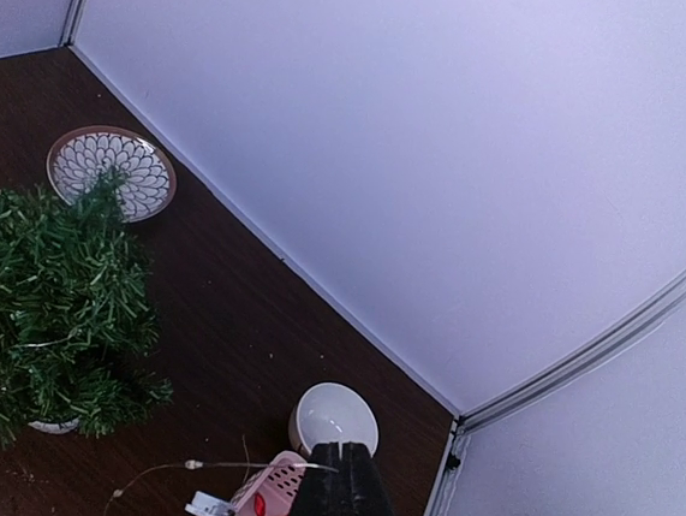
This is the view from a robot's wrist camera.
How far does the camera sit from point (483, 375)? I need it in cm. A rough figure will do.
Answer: 67cm.
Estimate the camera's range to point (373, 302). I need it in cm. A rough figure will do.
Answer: 69cm.
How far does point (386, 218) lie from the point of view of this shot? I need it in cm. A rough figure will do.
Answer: 62cm.
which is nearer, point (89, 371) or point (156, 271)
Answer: Point (89, 371).
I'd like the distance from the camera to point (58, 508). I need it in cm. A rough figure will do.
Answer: 27cm.
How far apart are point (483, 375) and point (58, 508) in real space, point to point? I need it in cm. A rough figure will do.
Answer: 65cm.
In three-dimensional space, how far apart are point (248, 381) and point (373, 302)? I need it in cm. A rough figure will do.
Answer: 27cm.
